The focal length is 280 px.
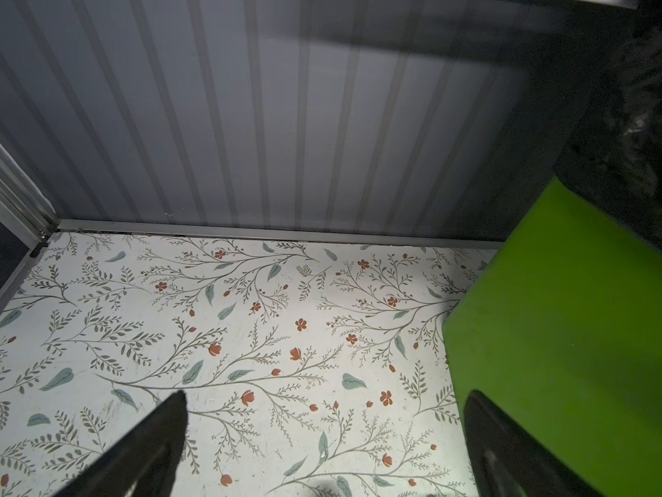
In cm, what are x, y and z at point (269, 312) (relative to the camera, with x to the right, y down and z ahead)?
(-8.9, 8.6, 40.2)

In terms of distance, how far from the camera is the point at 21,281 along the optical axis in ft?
1.255

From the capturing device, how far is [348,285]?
0.447 metres

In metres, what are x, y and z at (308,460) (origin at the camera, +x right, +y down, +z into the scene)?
(-0.025, 0.218, 0.306)

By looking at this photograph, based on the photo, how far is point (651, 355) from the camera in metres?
0.164

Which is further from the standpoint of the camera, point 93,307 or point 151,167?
point 151,167

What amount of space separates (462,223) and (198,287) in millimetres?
476

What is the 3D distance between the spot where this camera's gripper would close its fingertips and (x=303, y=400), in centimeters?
27.7

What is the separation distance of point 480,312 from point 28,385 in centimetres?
52.5

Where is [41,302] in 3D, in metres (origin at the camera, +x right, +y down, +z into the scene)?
(-0.393, 0.068, 0.368)

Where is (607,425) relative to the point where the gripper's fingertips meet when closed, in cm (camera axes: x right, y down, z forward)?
(18.1, 5.6, 9.0)

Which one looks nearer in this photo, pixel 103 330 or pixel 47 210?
pixel 103 330

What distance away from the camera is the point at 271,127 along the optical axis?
37.9 centimetres

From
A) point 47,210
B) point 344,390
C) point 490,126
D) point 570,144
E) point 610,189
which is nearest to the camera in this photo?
point 610,189

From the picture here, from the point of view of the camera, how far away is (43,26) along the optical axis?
0.283 meters

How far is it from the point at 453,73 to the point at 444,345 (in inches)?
13.13

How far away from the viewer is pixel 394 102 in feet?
1.186

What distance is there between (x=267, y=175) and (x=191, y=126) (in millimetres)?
118

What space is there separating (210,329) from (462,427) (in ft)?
1.124

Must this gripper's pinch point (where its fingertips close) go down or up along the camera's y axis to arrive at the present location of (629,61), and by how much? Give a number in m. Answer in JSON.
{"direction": "up", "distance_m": 0.156}

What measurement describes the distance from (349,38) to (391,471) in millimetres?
448

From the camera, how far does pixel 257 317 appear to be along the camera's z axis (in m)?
0.396

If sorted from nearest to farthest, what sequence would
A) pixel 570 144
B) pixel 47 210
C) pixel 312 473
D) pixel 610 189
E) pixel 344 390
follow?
pixel 610 189 → pixel 570 144 → pixel 312 473 → pixel 344 390 → pixel 47 210

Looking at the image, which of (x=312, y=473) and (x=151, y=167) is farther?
(x=151, y=167)

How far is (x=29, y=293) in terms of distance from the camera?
1.222ft

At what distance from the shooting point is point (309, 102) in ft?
1.164

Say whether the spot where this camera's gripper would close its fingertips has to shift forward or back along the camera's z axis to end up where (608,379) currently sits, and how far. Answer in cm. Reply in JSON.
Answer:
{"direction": "forward", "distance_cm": 9.1}
